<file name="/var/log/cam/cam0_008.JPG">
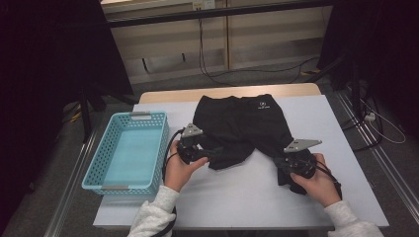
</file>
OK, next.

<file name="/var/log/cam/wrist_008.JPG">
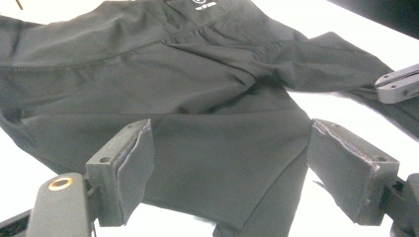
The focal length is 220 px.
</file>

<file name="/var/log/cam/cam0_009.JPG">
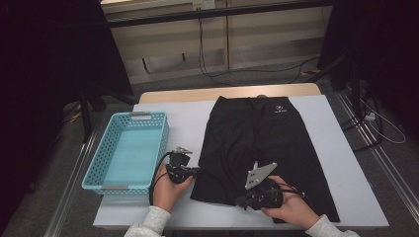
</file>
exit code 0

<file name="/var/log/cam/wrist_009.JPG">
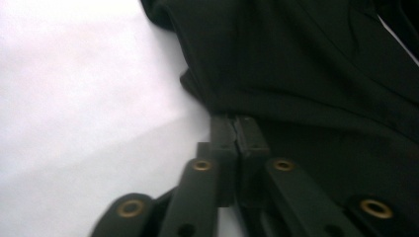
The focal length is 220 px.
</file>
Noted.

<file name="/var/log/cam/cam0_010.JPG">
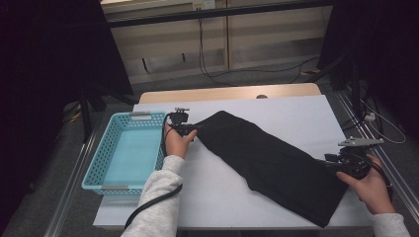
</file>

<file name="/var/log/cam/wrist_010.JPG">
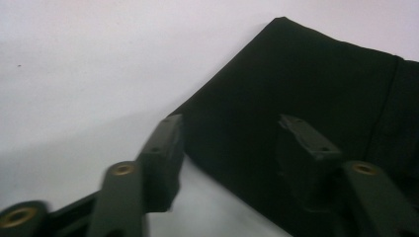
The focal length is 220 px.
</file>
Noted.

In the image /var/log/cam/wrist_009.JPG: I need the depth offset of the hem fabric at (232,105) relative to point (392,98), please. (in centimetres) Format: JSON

{"value_cm": -5.9}

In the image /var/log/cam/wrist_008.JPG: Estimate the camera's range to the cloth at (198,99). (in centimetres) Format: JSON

{"value_cm": 21.2}

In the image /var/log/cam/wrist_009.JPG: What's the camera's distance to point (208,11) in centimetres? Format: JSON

{"value_cm": 12.2}

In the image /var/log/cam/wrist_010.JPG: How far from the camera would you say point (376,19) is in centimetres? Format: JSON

{"value_cm": 24.4}

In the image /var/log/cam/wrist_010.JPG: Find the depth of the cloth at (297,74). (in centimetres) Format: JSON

{"value_cm": 17.4}

